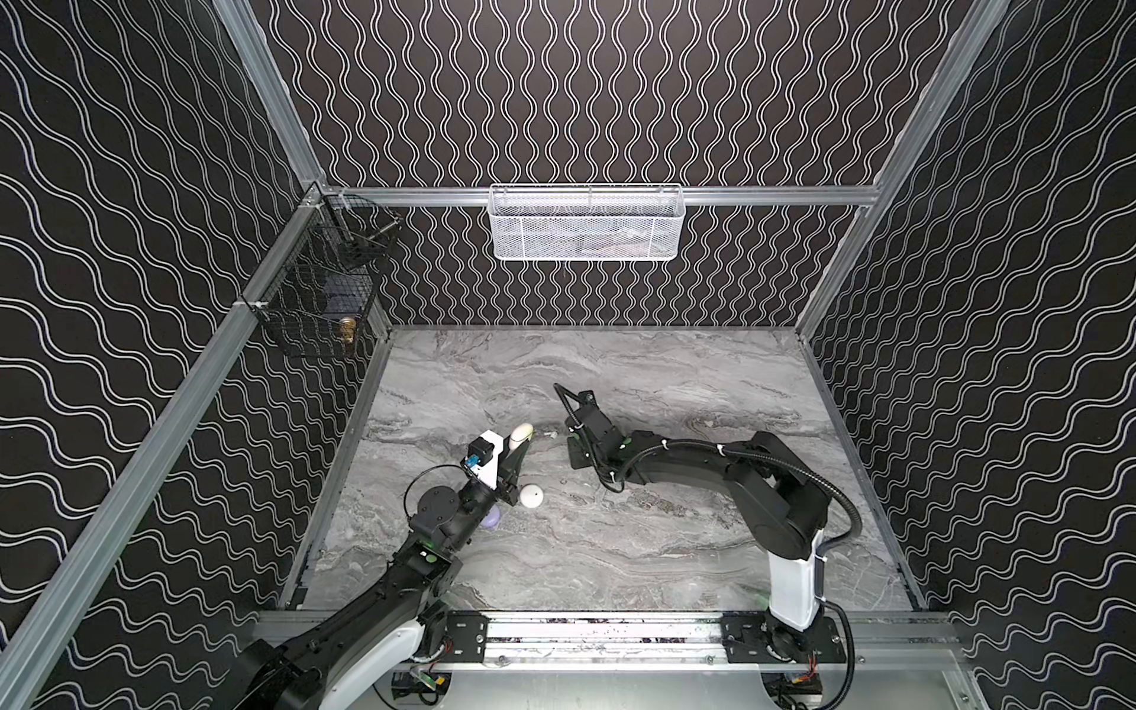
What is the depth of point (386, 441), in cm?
100.5
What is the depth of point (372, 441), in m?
1.008
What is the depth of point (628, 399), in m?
1.085
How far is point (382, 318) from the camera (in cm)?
122.1
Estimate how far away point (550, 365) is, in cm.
114.6
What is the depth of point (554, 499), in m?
0.919
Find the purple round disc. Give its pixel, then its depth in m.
(492, 519), 0.878 m
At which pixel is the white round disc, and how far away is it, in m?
(532, 496), 0.904 m
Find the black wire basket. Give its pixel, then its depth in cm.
(325, 283), 92.4 cm
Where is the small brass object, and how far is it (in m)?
(347, 323), 0.838 m
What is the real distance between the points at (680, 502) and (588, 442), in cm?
30.7
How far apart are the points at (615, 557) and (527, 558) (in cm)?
17.0
